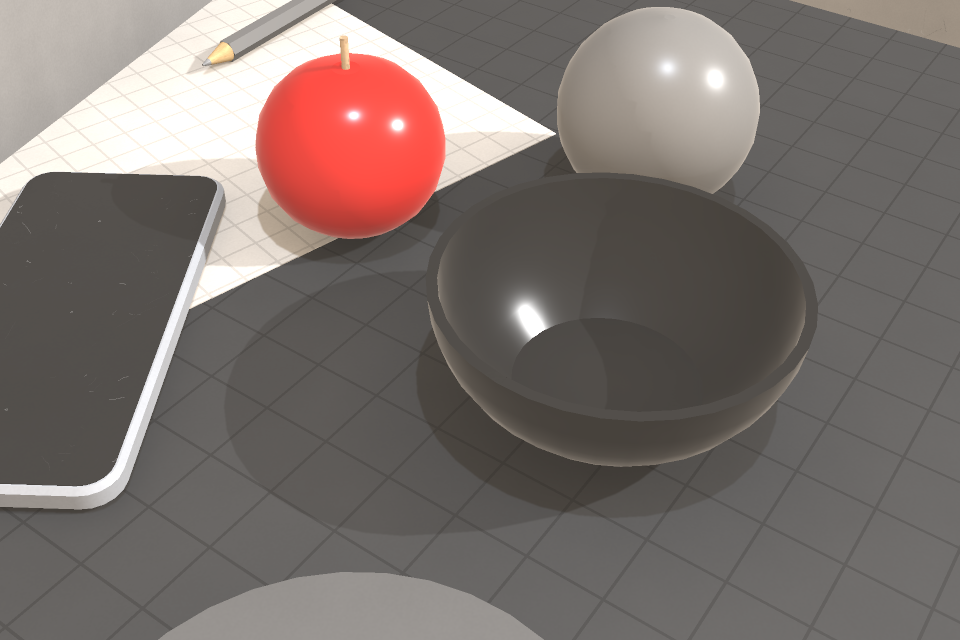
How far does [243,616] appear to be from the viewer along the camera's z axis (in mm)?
227

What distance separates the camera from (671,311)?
32.5cm

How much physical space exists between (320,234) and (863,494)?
18.8cm

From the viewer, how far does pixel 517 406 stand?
25.7 cm

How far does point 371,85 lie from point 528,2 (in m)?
0.19

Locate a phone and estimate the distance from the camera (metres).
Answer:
(92,324), 0.318 metres

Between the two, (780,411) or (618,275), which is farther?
(618,275)

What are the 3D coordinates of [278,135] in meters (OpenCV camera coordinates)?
(-0.061, -0.056, 0.332)

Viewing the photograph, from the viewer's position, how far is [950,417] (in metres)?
0.31

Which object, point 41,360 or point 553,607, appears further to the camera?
point 41,360

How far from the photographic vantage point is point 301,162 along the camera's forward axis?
0.33 m

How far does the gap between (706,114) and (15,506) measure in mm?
224

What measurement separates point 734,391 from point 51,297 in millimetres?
201

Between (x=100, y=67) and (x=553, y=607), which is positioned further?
(x=100, y=67)

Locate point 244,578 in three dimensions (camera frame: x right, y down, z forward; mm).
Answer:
(-56, 62, 262)

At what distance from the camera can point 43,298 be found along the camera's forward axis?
0.33 meters

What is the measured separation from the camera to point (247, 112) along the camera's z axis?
1.392 ft

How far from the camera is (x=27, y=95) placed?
15.72 inches
